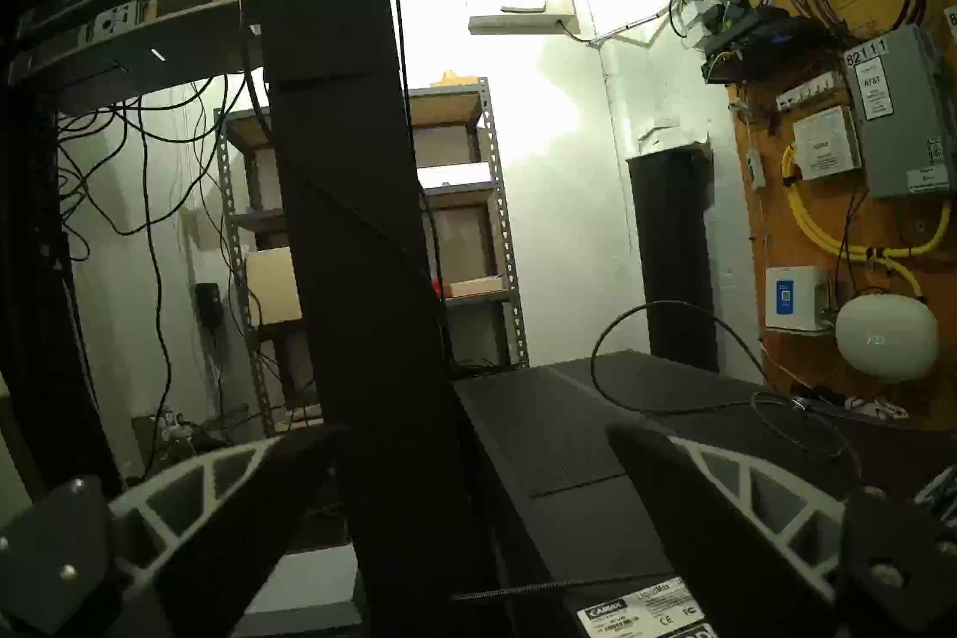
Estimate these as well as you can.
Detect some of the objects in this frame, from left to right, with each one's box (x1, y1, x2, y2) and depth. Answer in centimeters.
- metal shelving unit: [217, 78, 529, 436]; 150.4 cm
- cardboard box: [246, 247, 303, 324]; 131.6 cm
- white box: [765, 266, 833, 335]; 118.1 cm
- white box: [793, 105, 861, 181]; 97.4 cm

